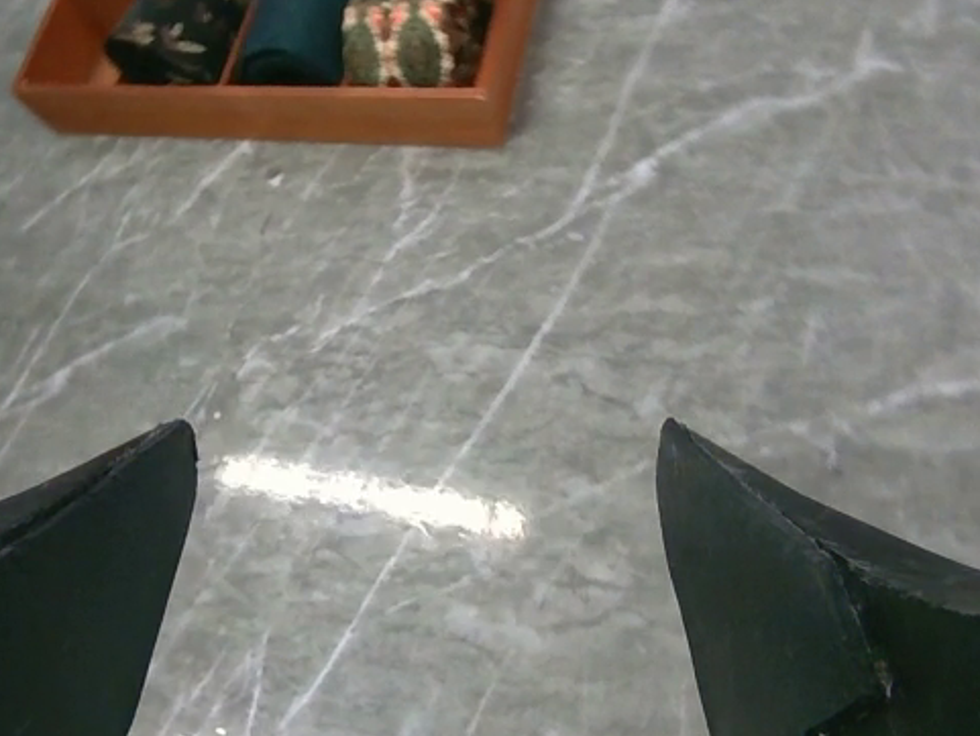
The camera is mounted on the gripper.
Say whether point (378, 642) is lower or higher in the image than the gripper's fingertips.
Lower
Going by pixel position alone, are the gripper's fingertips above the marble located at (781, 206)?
Nope
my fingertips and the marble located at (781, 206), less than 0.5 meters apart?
Yep
